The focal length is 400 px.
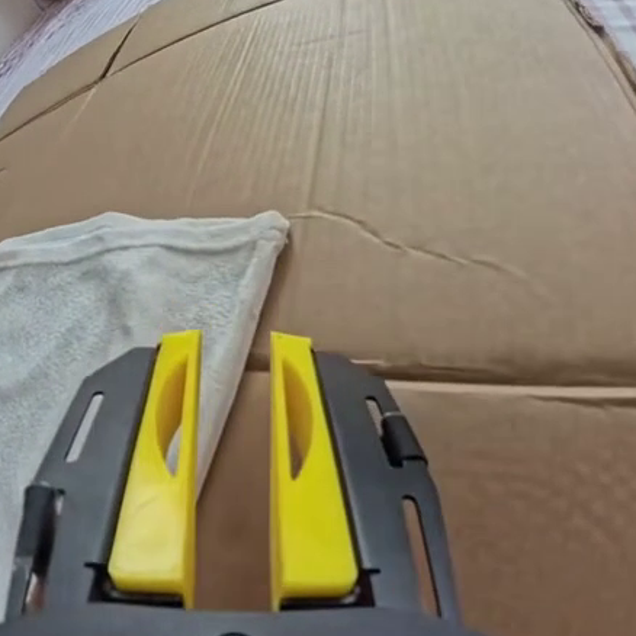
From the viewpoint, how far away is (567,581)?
143 millimetres

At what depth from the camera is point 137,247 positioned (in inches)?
11.46

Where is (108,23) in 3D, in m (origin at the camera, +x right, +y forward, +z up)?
(-0.517, 0.829, 0.806)

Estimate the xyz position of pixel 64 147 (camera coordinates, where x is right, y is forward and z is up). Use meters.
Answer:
(-0.370, 0.503, 0.267)

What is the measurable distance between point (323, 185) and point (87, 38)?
41.97 inches

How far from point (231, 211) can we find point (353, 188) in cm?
9.5

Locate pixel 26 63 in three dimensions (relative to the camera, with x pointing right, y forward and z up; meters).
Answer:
(-0.969, 1.022, 0.931)

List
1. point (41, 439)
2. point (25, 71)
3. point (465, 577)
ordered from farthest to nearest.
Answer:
point (25, 71), point (41, 439), point (465, 577)

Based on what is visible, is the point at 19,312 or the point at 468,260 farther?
the point at 19,312

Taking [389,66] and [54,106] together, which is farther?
[54,106]

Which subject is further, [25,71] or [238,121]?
[25,71]

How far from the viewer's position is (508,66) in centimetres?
27.1

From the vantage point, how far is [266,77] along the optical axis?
37.4 cm

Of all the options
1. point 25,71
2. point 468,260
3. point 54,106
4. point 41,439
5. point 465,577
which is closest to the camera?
point 465,577

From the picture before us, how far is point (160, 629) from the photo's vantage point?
4.1cm

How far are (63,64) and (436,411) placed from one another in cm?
109.0

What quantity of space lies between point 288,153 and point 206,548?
285 mm

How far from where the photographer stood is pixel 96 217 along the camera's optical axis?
0.350 m

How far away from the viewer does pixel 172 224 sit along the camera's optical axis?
1.005ft

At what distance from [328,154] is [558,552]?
0.282m

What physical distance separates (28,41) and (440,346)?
196.9 centimetres

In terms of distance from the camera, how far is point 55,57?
34.75 inches

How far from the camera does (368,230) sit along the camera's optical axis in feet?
0.827
